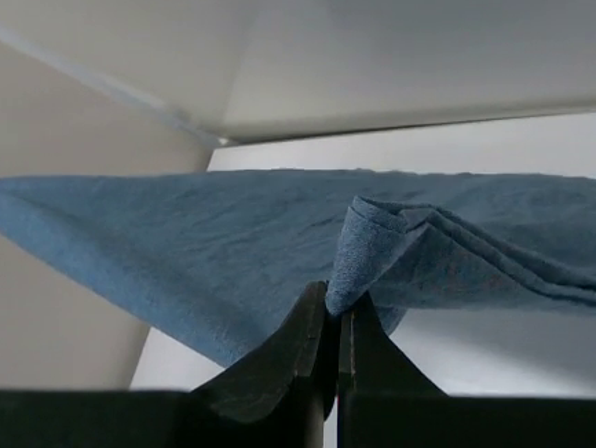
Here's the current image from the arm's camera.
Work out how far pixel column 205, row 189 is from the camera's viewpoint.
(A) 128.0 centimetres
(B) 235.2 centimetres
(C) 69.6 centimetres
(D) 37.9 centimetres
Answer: D
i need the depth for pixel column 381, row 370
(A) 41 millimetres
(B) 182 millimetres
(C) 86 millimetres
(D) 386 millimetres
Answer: C
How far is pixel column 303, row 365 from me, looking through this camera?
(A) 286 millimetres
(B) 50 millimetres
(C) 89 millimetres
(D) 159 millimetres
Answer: C
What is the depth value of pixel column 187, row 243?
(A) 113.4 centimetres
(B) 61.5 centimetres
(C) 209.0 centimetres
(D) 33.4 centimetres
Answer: D
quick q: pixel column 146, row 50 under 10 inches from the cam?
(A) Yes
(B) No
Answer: B
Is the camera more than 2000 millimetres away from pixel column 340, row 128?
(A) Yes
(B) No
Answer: B
